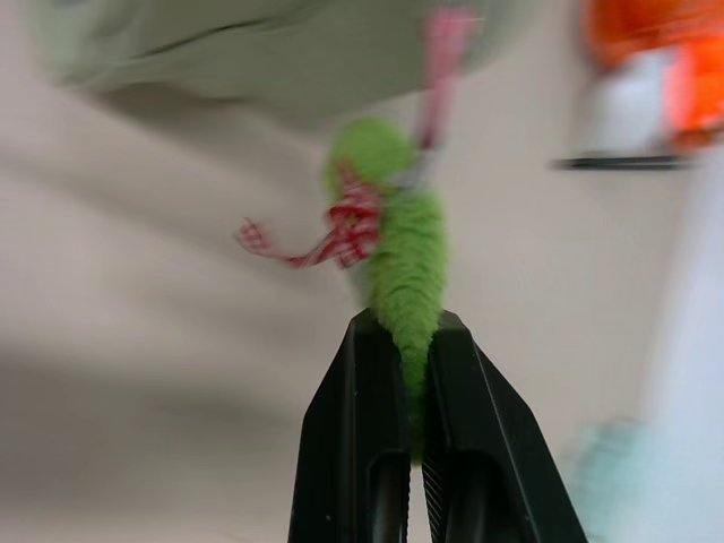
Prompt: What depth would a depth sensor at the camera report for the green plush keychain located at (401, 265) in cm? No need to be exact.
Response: 8 cm.

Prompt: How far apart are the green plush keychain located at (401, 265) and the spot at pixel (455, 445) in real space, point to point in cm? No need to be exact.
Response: 3 cm.

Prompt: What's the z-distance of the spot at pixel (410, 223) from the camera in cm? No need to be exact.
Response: 8 cm.

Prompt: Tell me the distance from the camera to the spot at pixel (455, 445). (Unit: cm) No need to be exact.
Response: 6 cm.

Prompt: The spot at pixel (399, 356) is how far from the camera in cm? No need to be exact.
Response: 7 cm.

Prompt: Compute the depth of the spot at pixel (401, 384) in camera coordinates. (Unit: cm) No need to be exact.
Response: 7 cm.

